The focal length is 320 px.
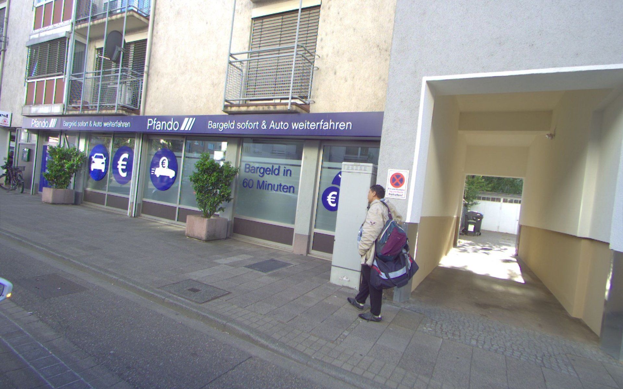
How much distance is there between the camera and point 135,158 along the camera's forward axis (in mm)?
9627

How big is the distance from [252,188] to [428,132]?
4444 millimetres

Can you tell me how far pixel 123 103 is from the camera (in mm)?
9553

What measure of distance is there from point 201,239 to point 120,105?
16.8 feet

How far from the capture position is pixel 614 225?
3.79 m

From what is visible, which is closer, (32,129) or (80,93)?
(80,93)

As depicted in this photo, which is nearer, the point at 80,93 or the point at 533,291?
the point at 533,291

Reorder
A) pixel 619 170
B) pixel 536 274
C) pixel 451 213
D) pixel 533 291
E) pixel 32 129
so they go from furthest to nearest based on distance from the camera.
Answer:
pixel 32 129 > pixel 451 213 > pixel 536 274 > pixel 533 291 > pixel 619 170

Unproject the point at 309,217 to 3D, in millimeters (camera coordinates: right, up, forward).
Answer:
(-81, -302, 6890)

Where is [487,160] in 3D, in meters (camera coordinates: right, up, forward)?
(7.20, 1.68, 13.18)

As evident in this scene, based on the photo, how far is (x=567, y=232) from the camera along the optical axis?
5598 mm

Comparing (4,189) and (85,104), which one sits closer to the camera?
(85,104)

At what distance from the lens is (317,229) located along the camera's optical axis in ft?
22.9

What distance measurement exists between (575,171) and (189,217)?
7647mm

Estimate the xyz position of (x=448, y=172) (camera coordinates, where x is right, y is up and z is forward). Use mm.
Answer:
(3451, 741, 8138)

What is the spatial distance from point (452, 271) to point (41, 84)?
14864 millimetres

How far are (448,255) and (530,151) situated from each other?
5821mm

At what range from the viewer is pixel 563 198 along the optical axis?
6188 mm

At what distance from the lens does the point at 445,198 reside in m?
8.01

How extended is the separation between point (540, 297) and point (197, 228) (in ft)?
23.3

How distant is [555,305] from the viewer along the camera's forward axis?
5523 millimetres

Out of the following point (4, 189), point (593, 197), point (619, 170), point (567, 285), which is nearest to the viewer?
point (619, 170)

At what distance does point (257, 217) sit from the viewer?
7725 mm
